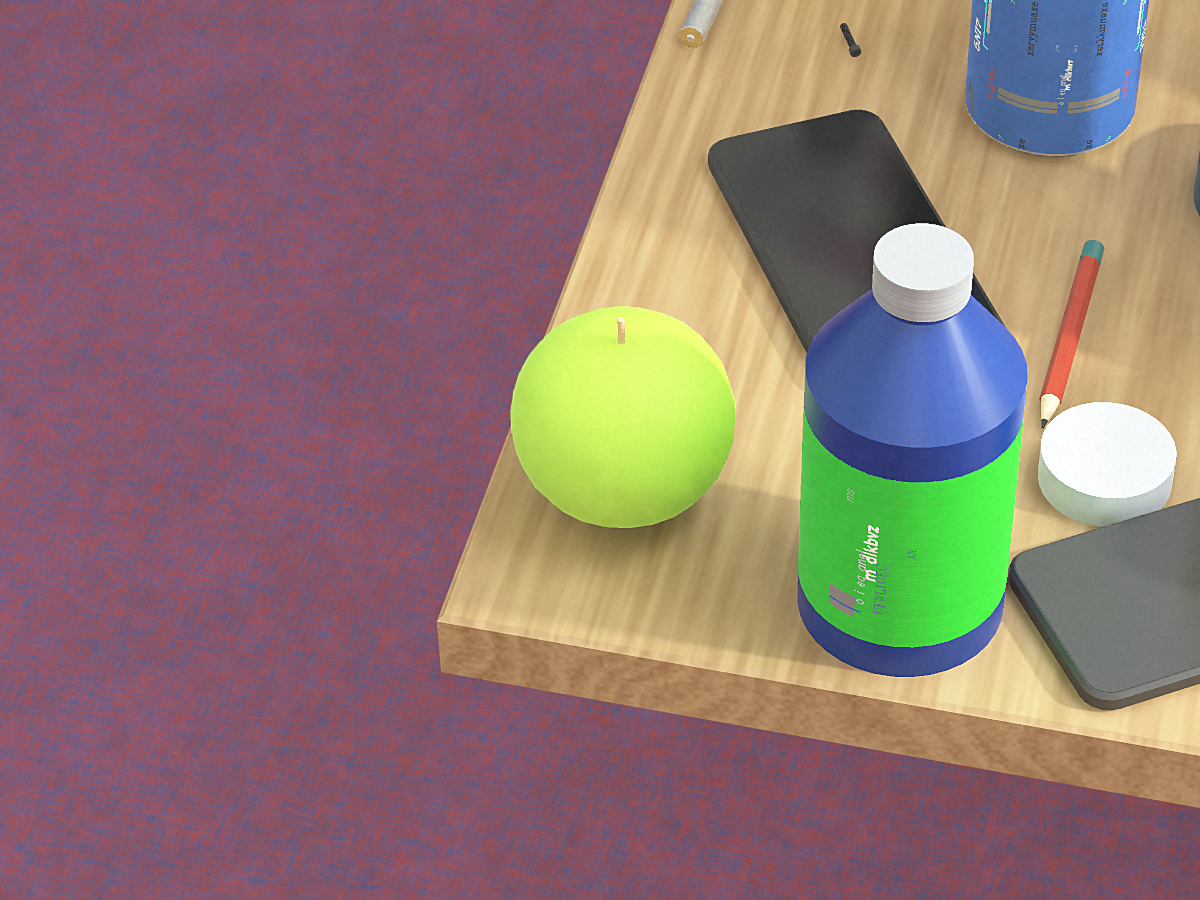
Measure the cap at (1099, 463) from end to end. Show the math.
True span ≈ 4.6 cm
Endpoints: (1039, 457), (1173, 472)
Apparent span = √((1173 − 1039)² + (472 − 457)²) = 135 px
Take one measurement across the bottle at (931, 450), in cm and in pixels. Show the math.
True span ≈ 6.8 cm
Endpoints: (802, 445), (1019, 454)
Apparent span = √((1019 − 802)² + (454 − 445)²) = 217 px
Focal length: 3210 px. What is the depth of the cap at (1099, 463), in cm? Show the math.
Distance = focal length × true span ÷ apparent span = 3210 × 4.6 ÷ 135 = 109.4 cm
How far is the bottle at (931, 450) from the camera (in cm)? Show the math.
Distance = focal length × true span ÷ apparent span = 3210 × 6.8 ÷ 217 = 100.6 cm
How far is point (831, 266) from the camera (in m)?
1.180
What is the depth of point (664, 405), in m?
1.055
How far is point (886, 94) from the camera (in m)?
1.262
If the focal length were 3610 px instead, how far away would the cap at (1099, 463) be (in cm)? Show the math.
Distance = focal length × true span ÷ apparent span = 3610 × 4.6 ÷ 135 = 123.0 cm
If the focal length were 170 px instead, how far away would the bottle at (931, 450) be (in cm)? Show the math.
Distance = focal length × true span ÷ apparent span = 170 × 6.8 ÷ 217 = 5.3 cm
